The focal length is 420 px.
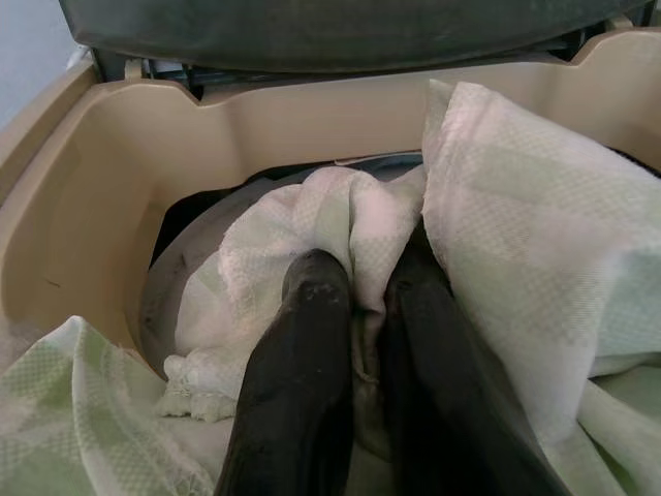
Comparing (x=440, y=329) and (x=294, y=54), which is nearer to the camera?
(x=440, y=329)

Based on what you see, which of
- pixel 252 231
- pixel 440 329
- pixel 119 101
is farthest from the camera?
pixel 119 101

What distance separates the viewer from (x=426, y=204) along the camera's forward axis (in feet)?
0.257

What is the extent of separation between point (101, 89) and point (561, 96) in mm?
357

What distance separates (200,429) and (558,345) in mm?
64

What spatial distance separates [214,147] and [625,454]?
1.045 ft

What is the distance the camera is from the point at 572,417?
0.220 feet

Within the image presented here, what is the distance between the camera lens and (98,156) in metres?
0.254

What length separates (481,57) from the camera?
0.319m

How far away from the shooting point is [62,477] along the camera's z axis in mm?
65

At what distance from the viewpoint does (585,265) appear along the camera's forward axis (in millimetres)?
62

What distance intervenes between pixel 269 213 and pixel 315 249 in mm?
25

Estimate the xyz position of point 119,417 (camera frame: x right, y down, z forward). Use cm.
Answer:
(-3.8, 3.0, 7.4)

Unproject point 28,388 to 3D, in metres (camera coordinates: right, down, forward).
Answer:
(-0.057, 0.026, 0.077)

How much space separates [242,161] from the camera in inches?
13.57

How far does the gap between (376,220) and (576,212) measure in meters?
0.033

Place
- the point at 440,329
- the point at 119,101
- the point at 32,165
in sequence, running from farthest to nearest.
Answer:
the point at 119,101
the point at 32,165
the point at 440,329

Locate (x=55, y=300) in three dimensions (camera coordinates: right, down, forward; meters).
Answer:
(-0.120, 0.022, 0.178)

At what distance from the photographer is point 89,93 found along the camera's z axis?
0.906 ft

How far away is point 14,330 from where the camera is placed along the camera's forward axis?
0.426 feet

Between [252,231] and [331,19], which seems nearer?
[252,231]

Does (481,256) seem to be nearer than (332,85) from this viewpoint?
Yes

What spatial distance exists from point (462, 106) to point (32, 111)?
259mm
